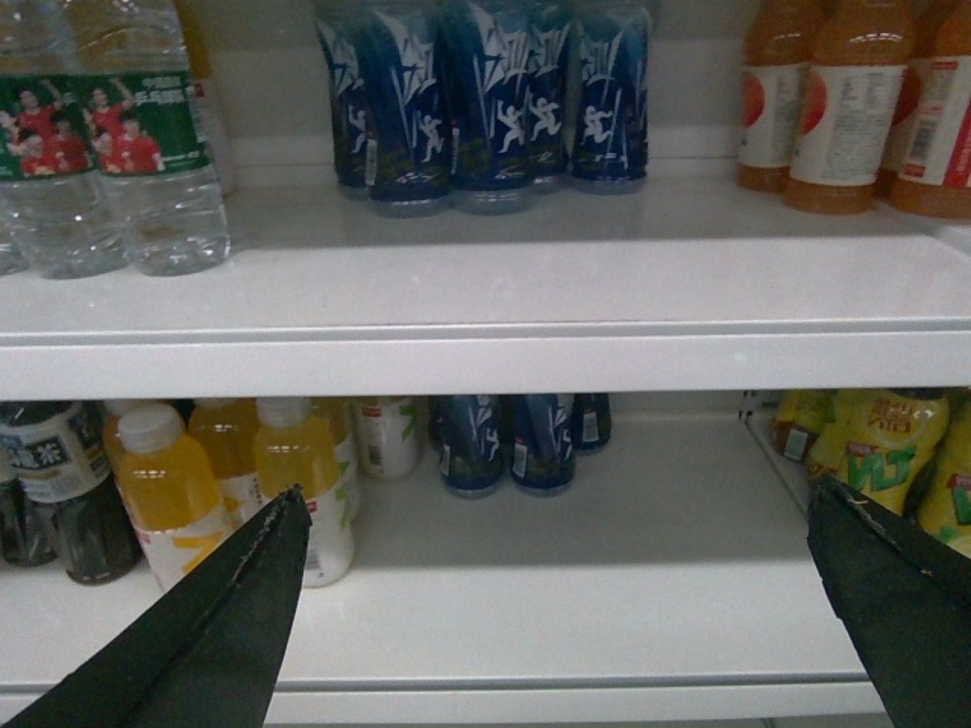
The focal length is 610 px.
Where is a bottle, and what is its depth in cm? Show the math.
Pixel: (865, 44)
Endpoints: (805, 93), (892, 114)
Apparent size = √((892 − 805)² + (114 − 93)²) = 89 px
Real size ≈ 6.1 cm
Depth = focal length × real size / apparent size = 610 × 6.1 / 89 = 41.8 cm
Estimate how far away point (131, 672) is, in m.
0.063
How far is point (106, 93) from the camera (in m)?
0.328
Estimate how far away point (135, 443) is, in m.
0.439
